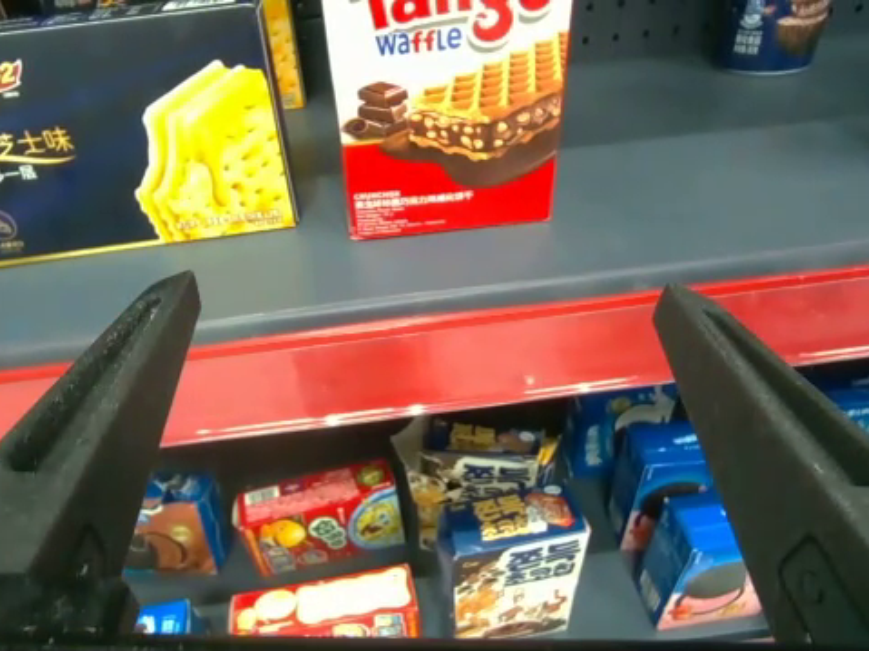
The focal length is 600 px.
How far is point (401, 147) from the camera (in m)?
0.26
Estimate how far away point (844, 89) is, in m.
0.40
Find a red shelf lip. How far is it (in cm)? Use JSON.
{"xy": [429, 363], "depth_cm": 25.2}
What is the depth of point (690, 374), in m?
0.12
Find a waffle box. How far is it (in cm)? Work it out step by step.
Pixel: (449, 66)
Opposite edges: (340, 119), (561, 119)
Apparent span = 561 - 340 = 221 px
Real span ≈ 9.7 cm
Distance = focal length * real span / apparent span = 600 * 9.7 / 221 = 26.3 cm
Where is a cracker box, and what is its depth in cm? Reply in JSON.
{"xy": [98, 151], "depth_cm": 27.7}
